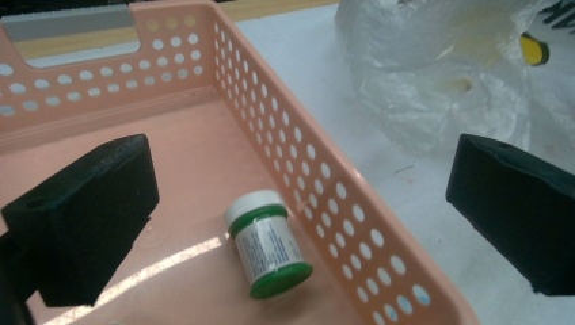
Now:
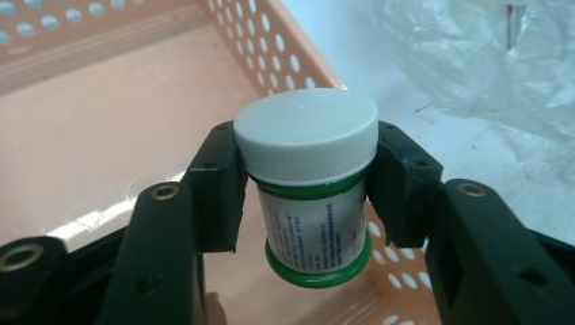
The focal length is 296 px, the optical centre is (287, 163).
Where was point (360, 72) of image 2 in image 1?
[345, 140]
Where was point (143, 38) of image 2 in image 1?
[164, 107]
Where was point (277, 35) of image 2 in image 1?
[272, 99]
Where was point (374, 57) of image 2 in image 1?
[358, 129]
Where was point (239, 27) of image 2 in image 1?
[244, 98]
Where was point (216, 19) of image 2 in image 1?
[226, 95]
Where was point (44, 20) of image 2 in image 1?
[90, 90]
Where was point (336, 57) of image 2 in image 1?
[325, 128]
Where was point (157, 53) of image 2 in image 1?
[175, 119]
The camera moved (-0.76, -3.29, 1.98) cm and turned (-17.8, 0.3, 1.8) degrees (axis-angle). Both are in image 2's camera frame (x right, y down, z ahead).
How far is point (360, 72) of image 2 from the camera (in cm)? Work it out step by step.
Same point in image 1: (345, 140)
Lens distortion: small
With the camera's turn undone = (345, 140) rotated by (17.8, -0.3, -1.8) degrees = (346, 40)
Shift in y = 40 − 72 = -32 px
Pixels from centre = 40 − 163 = -123 px
Depth = (focal length × move down − pixels from centre × move ahead) / shift = (296 × (-3.29) − (-123) × 1.98) / (-32) = (-973.84 − (-243.54)) / (-32) = -730.3 / (-32) = 22.8 cm
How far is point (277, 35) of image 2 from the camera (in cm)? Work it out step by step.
Same point in image 1: (272, 99)
Lens distortion: small
With the camera's turn undone = (272, 99) rotated by (17.8, -0.3, -1.8) degrees = (265, -7)
Shift in y = -7 − 35 = -42 px
Pixels from centre = -7 − 163 = -170 px
Depth = (focal length × move down − pixels from centre × move ahead) / shift = (296 × (-3.29) − (-170) × 1.98) / (-42) = (-973.84 − (-336.6)) / (-42) = -637.24 / (-42) = 15.2 cm
